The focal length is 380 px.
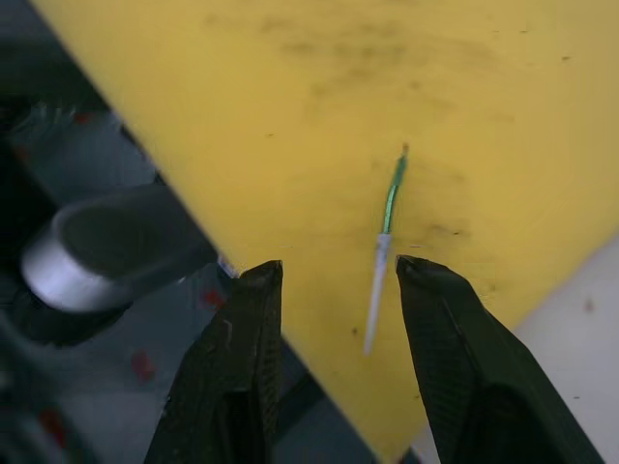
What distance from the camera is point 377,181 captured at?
14.8cm

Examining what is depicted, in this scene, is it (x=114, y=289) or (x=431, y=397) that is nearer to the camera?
(x=431, y=397)

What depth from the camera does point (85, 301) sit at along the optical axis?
281 mm

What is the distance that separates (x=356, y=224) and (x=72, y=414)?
1059 mm

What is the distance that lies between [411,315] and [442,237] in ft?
0.21

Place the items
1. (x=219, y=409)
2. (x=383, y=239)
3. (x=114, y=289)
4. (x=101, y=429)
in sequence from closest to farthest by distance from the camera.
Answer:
(x=219, y=409) < (x=383, y=239) < (x=114, y=289) < (x=101, y=429)

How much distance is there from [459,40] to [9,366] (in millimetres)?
1129

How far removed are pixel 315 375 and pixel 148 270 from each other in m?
0.22

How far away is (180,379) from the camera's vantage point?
6.1 centimetres

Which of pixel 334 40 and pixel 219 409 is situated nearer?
pixel 219 409

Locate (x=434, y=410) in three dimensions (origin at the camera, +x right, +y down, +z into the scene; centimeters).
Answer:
(2.5, 3.7, 7.6)

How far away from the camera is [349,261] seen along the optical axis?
14.4 cm

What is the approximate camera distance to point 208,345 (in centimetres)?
6.6

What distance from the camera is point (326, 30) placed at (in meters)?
0.15

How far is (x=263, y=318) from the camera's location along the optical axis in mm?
72

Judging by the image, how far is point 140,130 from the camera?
151mm

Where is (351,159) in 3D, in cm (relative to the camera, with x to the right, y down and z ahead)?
(1.6, -2.7, 14.9)

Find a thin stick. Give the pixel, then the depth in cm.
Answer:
[385, 247], 14.4 cm
